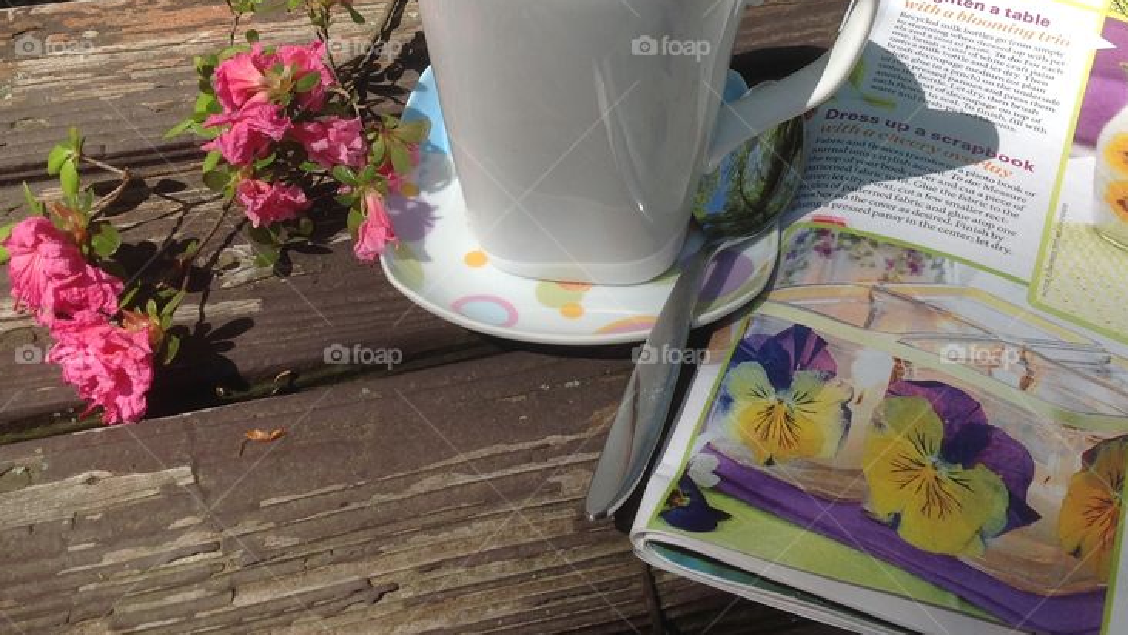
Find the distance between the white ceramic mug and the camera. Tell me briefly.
About 0.365 metres from the camera.
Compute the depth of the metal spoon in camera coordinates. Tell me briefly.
Estimated at 0.388 metres.
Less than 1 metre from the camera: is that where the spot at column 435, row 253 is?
Yep
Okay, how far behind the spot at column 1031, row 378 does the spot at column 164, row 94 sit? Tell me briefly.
About 0.069 metres.
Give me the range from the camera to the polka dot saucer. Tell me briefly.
The polka dot saucer sits about 0.407 metres away.
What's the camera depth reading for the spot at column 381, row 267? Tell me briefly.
Roughly 0.418 metres.
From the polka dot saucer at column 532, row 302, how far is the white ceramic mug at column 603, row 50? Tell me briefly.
~0.077 metres
